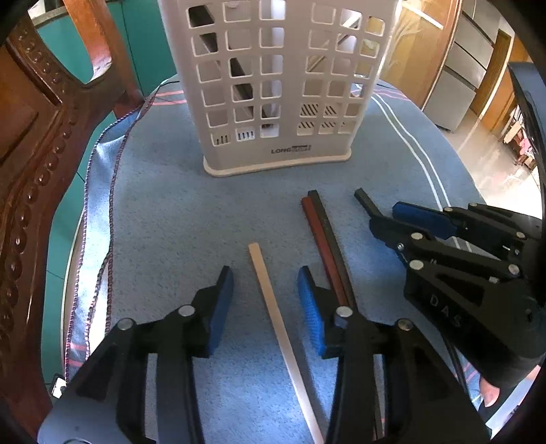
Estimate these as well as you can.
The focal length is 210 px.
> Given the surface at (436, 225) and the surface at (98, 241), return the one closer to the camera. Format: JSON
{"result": "surface at (436, 225)"}
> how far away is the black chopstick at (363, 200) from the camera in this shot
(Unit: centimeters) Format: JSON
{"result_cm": 14.7}
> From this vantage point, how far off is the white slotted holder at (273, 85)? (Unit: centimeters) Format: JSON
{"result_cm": 10.5}
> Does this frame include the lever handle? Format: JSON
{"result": false}
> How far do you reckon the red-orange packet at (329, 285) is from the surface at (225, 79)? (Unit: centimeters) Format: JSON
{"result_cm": null}
